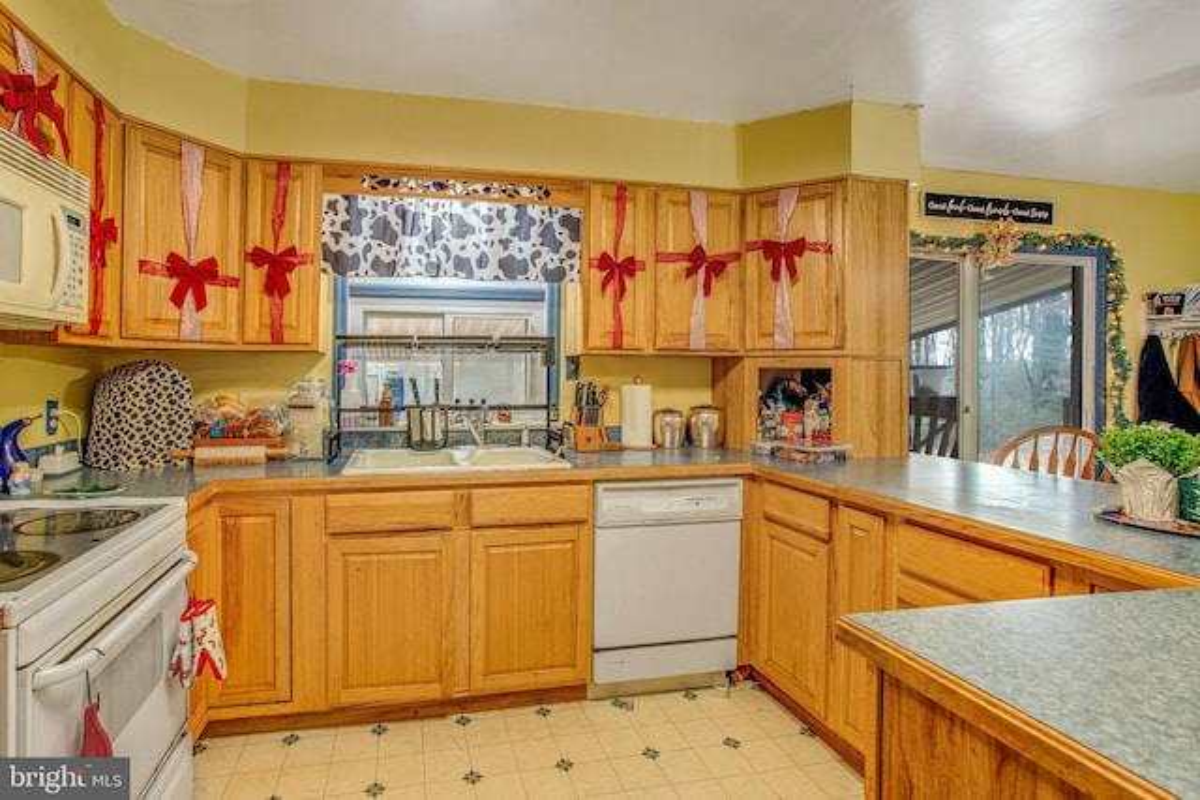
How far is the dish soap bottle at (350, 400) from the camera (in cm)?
308.6
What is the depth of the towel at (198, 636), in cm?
186.8
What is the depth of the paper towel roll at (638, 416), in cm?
326.6
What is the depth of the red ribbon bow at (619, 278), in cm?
309.2
